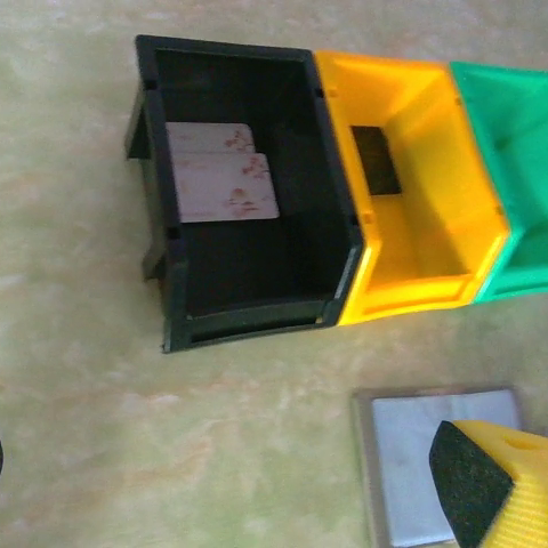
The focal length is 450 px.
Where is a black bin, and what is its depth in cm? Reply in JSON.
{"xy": [238, 279], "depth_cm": 31.7}
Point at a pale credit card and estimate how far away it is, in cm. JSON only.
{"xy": [219, 187], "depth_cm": 32.9}
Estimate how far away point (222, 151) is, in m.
0.339
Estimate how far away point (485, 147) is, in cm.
32.3
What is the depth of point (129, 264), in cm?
30.1
